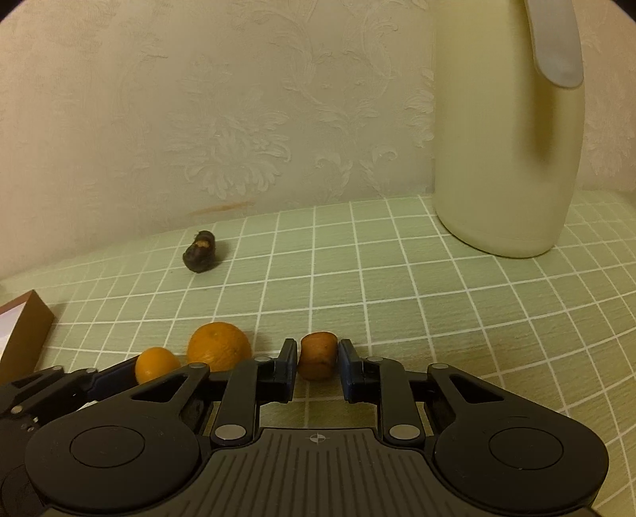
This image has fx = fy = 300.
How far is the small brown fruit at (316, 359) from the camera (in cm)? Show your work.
Actual span ~ 2.4 cm
Edge pixels: (314, 380), (321, 331)
Span in the image = sqrt((321 - 314)**2 + (380 - 331)**2) = 49 px
Distance = focal length * actual span / span in the image = 300 * 2.4 / 49 = 14.7 cm
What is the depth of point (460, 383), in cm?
7.8
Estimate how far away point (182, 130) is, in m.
0.276
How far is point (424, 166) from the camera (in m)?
0.301
